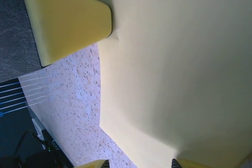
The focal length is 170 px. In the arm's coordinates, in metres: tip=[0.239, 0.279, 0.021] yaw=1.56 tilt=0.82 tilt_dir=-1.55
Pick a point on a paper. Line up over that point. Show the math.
Paper: pixel (181, 77)
Spot straight below the gripper: (160, 152)
Offset right in the picture ≈ 0.009 m
Offset up in the picture ≈ 0.051 m
Picture right, in the arm's axes = (cos(yaw), sin(yaw)) = (cos(1.56), sin(1.56)) = (0.011, 1.000)
Picture up, in the arm's axes = (-sin(yaw), cos(yaw)) = (-1.000, 0.011)
Move = offset right · picture right + offset up · picture up = 0.009 · (0.011, 1.000) + 0.051 · (-1.000, 0.011) = (-0.051, 0.010) m
Target = tip + move = (0.239, 0.279) + (-0.051, 0.010) = (0.188, 0.289) m
Distance to move = √((-0.051)² + 0.010²) = 0.052 m
Lined up before the move (within 0.02 m)? 0.052 ≥ 0.02, so no
